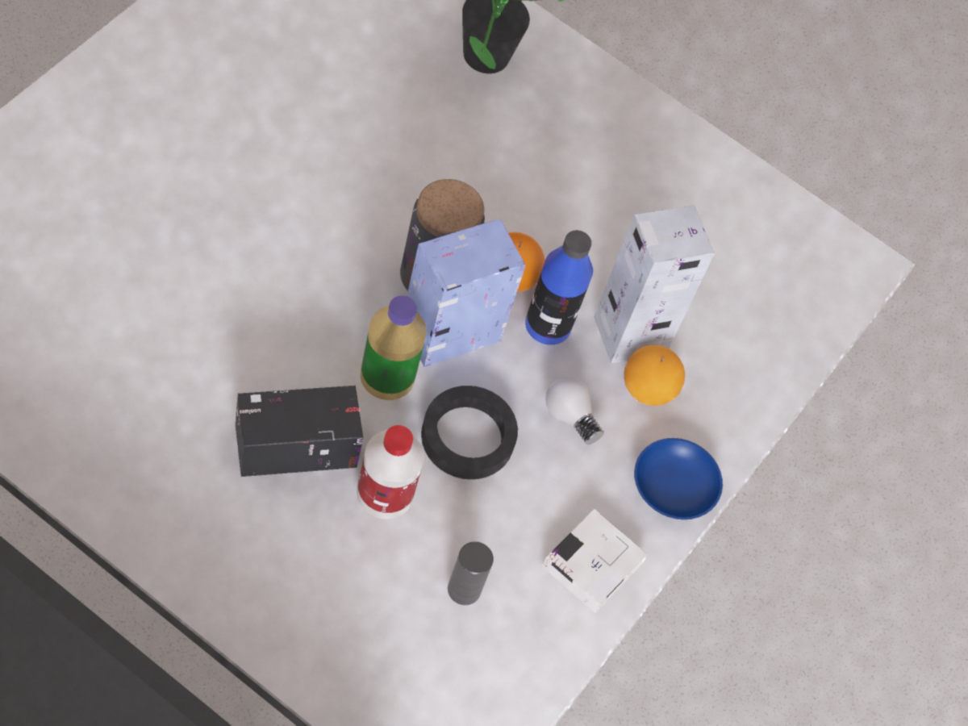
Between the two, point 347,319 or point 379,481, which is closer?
point 379,481

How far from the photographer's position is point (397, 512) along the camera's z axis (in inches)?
77.82

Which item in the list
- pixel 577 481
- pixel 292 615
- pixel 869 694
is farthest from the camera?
pixel 869 694

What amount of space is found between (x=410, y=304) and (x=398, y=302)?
13 millimetres

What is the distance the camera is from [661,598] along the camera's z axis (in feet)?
9.783

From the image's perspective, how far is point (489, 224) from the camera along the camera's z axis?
199.8 centimetres

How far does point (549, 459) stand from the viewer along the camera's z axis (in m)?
2.053

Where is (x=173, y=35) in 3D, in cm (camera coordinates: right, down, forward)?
(-38.7, -40.7, 226.9)

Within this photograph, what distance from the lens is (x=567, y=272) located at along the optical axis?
2011mm

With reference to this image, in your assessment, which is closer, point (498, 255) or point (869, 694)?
point (498, 255)

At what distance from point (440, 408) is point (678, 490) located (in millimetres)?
284

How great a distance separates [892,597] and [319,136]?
4.529ft

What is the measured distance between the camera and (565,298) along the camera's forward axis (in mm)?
2040

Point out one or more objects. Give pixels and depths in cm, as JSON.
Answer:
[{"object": "bowl", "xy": [678, 478], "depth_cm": 206.2}]

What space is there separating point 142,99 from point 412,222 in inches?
16.19

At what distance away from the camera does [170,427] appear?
1999 millimetres

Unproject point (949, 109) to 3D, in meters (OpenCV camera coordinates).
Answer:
(0.923, -0.503, 3.612)

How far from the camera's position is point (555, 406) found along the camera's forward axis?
80.61 inches
